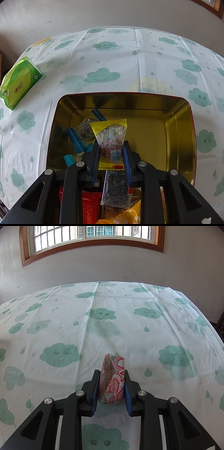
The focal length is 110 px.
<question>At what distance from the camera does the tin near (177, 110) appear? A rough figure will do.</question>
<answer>~14 centimetres</answer>
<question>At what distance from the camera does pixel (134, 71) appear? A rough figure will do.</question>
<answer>~20 centimetres</answer>
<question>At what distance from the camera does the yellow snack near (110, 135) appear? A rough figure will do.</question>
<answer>~11 centimetres</answer>
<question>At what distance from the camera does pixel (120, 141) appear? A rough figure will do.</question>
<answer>~11 centimetres</answer>
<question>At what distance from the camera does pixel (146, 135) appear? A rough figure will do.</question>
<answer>~15 centimetres</answer>
